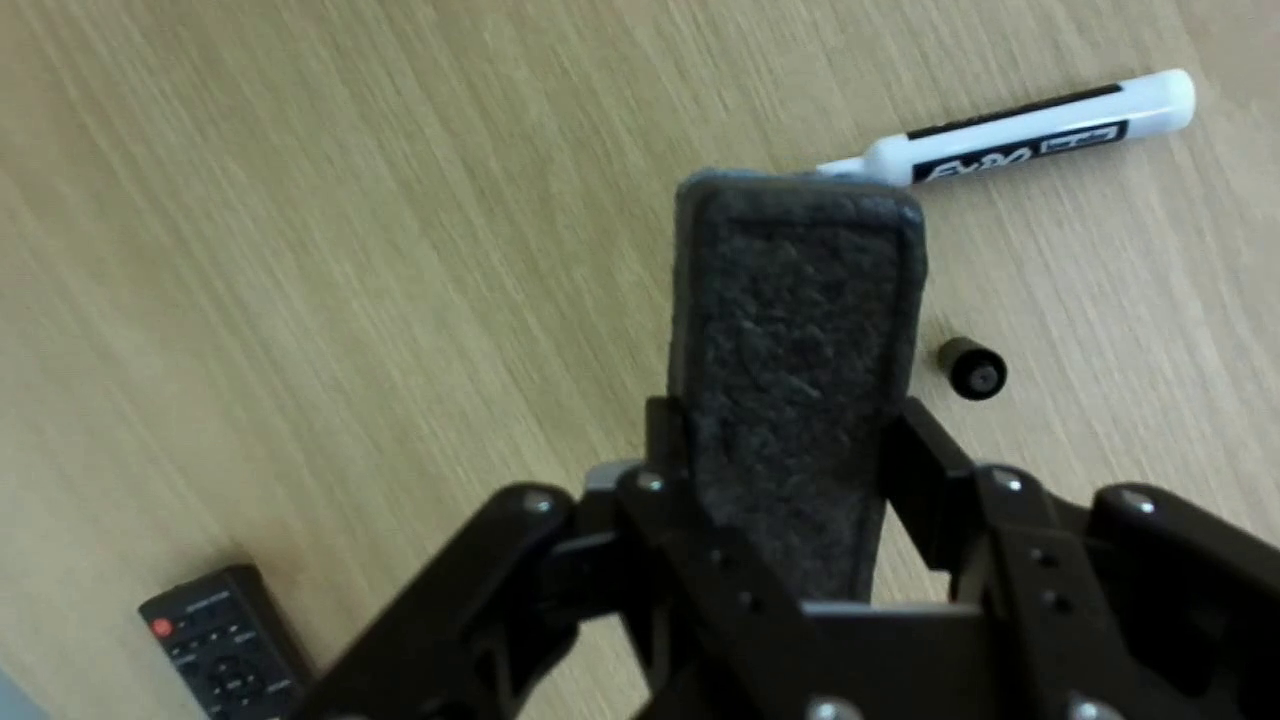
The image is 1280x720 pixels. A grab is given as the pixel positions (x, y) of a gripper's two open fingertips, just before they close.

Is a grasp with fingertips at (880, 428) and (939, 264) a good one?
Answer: No

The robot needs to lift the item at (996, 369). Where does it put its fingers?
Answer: [[919, 398], [1010, 322]]

